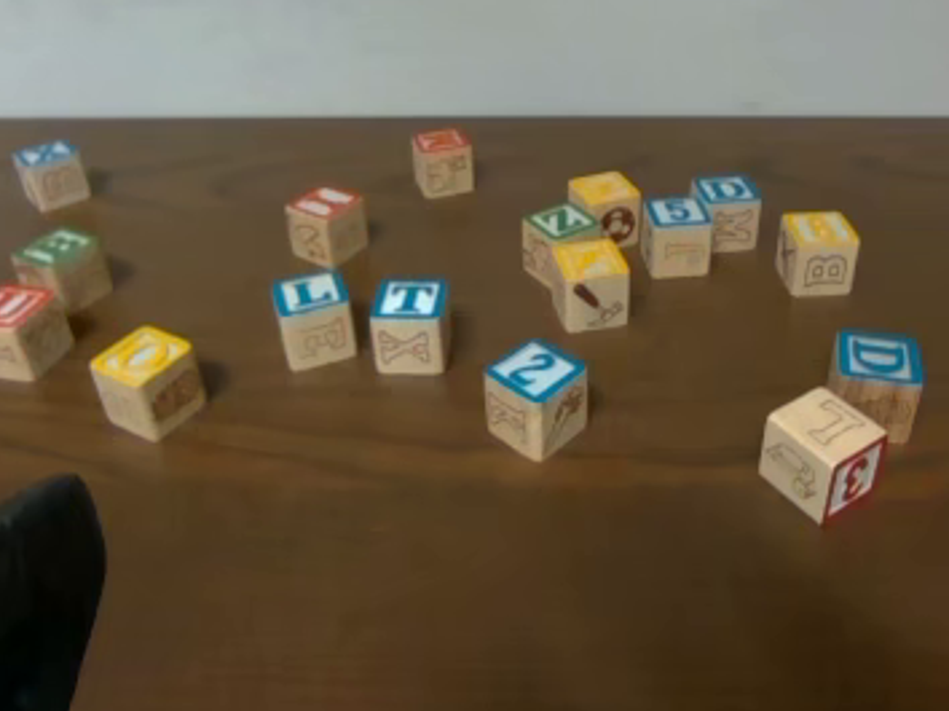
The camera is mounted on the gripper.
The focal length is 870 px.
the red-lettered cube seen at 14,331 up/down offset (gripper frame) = 119 mm down
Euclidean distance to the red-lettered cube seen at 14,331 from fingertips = 353 mm
